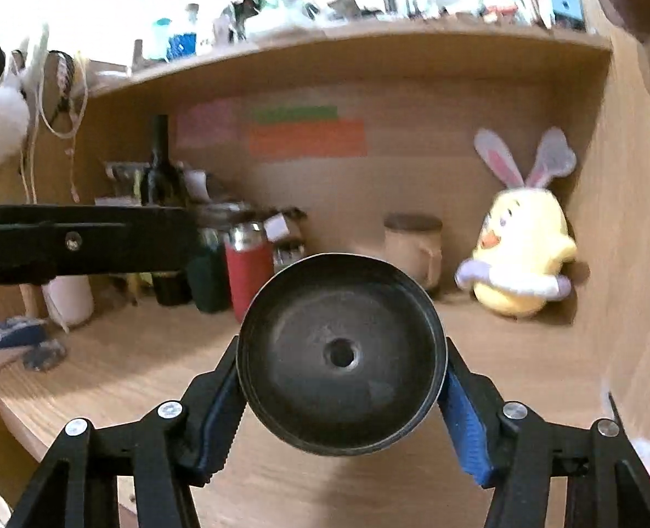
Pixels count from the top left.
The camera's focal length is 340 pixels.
(1) the point at [444, 192] vs the point at [284, 319], which is further away
(A) the point at [284, 319]
(B) the point at [444, 192]
Solution: (B)
(2) Which is closer: the point at [66, 283], the point at [220, 165]?
(A) the point at [66, 283]
(B) the point at [220, 165]
Solution: (A)
(3) The point at [539, 31] or the point at [199, 195]: which one is nearer the camera?
(A) the point at [199, 195]
(B) the point at [539, 31]
Solution: (B)
(4) What's the camera depth reading for the point at [250, 1]?
(A) 44 centimetres
(B) 17 centimetres
(C) 71 centimetres
(D) 28 centimetres
Solution: (A)
